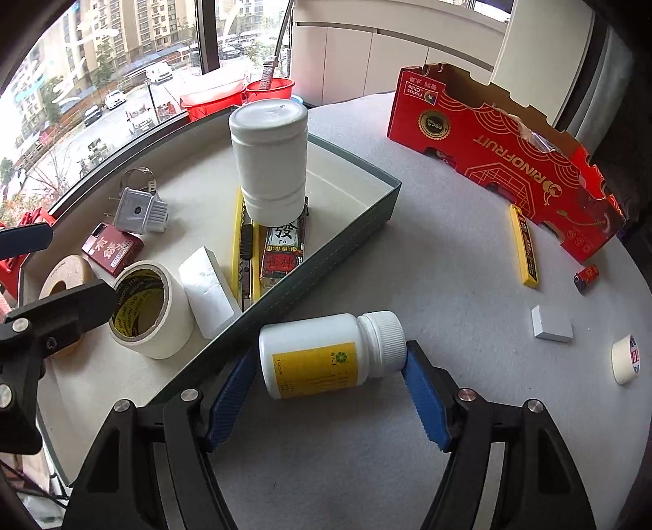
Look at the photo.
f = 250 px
Query: what is distance of the small tape roll at (168, 323) to the camera
1. 19.4 cm
2. 5.1 cm
3. 2.6 cm
4. 9.9 cm
Result: 4. 9.9 cm
Query: For the white bottle at (324, 354) and the red fruit box at (501, 144), whose distance to the camera is larger?
1. the white bottle
2. the red fruit box
Result: 2. the red fruit box
Query: Ignore everything else; how wide is the white bottle at (324, 354)?
1. 6.8 cm
2. 3.1 cm
Result: 2. 3.1 cm
Query: If you measured straight from the white bottle at (324, 354) to the small tape roll at (168, 323) with a ruler, what would you get?
1. 7.4 cm
2. 12.7 cm
Result: 1. 7.4 cm
Query: What's the straight distance from the red fruit box at (501, 144) over to the yellow label at (304, 372)?
1. 48.7 cm
2. 6.9 cm
3. 25.4 cm
4. 13.2 cm
Result: 3. 25.4 cm
